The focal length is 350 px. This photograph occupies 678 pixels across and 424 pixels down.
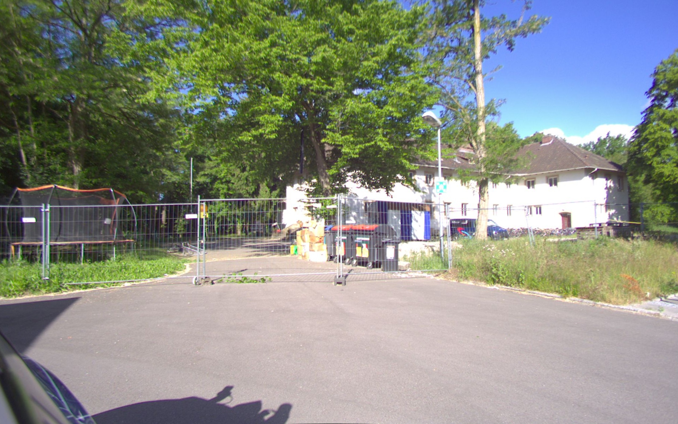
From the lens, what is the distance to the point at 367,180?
18.8 metres

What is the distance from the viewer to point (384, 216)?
71.7 feet

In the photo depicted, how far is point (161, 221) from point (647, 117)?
243 feet

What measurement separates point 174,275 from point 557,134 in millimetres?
62301

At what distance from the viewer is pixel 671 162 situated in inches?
1303

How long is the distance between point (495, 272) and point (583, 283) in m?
1.84

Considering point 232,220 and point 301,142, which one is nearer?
point 301,142

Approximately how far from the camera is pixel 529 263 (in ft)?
26.8

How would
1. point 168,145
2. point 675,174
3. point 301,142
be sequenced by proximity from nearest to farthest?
point 301,142 → point 168,145 → point 675,174

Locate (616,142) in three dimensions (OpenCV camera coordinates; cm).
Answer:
(6390, -1494, 7976)

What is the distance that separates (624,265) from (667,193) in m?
37.4

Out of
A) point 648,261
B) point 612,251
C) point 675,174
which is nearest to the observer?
point 648,261

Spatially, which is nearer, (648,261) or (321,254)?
(648,261)

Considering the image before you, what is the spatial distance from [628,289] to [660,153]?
143 ft

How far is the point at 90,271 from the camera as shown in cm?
958

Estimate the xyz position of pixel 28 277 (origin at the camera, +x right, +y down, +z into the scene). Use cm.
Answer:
(-673, 142, 776)

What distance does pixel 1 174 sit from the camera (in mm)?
27036

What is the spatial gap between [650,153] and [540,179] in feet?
34.8

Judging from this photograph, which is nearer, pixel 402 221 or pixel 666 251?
pixel 666 251

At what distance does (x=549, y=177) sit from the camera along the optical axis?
42040 millimetres

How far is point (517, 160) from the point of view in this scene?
1760 cm

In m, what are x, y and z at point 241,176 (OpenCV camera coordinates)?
(-10.53, -3.85, 40.24)

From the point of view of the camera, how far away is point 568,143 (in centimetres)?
4564
